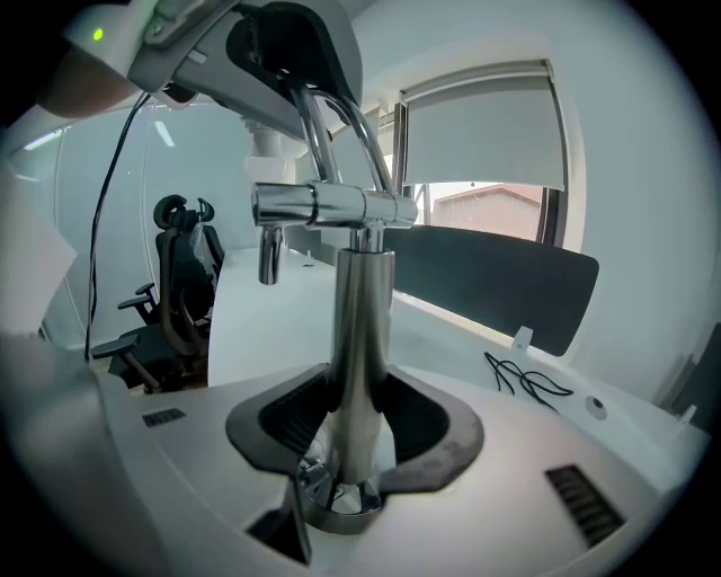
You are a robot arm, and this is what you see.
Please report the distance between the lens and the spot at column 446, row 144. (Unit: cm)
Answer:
58.5 centimetres
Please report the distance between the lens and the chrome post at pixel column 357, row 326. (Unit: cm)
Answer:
7.3 centimetres
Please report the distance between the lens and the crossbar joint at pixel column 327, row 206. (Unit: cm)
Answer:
5.5 centimetres
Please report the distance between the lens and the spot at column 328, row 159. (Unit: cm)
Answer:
6.2 centimetres
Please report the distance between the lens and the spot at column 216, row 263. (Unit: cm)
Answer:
110.3 centimetres
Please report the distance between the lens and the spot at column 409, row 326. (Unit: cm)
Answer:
44.2 centimetres
